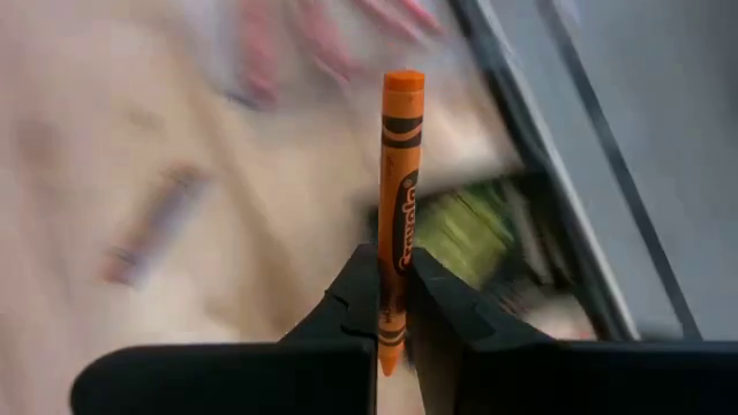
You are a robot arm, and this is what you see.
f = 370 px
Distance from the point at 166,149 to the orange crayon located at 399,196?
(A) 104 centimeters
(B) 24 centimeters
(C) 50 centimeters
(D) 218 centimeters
(B) 24 centimeters
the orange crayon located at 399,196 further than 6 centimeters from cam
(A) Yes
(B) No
(A) Yes
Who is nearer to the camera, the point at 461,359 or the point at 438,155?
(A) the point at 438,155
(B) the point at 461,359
(B) the point at 461,359
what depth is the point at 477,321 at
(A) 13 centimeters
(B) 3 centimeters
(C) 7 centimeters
(C) 7 centimeters
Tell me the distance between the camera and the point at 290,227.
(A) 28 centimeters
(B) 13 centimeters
(A) 28 centimeters
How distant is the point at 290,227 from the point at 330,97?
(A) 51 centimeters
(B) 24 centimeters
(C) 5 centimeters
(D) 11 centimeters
(D) 11 centimeters
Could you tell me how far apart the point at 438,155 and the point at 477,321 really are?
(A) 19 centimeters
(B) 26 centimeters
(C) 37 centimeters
(B) 26 centimeters
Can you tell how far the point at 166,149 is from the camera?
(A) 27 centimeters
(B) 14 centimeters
(A) 27 centimeters
